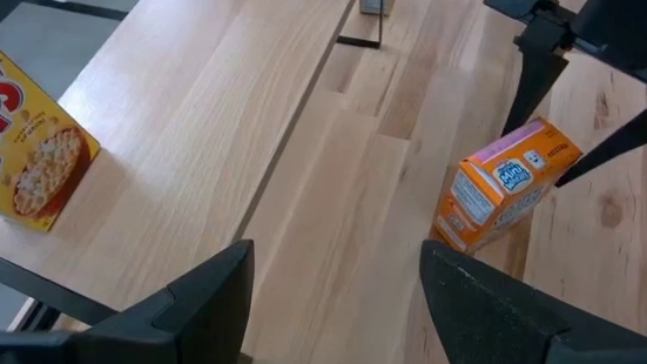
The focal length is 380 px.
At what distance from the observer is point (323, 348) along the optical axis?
1.087 feet

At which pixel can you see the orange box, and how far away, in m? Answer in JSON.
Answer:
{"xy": [506, 195], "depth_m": 0.254}

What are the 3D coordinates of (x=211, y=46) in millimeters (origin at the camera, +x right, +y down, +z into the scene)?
(-92, -112, 313)

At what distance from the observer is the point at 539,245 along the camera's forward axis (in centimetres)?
35.8

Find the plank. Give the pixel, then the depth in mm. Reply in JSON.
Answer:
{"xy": [223, 130], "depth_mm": 269}

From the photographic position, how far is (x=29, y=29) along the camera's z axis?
80.12 inches

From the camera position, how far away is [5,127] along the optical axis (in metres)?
0.204

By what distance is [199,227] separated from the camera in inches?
9.25

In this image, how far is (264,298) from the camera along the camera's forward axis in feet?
1.169

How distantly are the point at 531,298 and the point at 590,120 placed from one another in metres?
0.434

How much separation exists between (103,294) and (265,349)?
0.536 feet

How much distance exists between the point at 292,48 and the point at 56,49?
2203 millimetres

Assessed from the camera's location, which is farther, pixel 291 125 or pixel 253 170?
pixel 291 125

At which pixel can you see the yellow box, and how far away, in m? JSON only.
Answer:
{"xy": [0, 130], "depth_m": 0.203}

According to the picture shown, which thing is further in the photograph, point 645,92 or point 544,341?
point 645,92

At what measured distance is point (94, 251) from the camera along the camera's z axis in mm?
232

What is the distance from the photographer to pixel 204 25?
1.068ft

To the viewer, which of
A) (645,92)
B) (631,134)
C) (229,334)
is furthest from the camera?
(645,92)

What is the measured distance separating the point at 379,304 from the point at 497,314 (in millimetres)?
288

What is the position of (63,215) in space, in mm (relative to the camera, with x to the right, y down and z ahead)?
(-175, 23, 247)
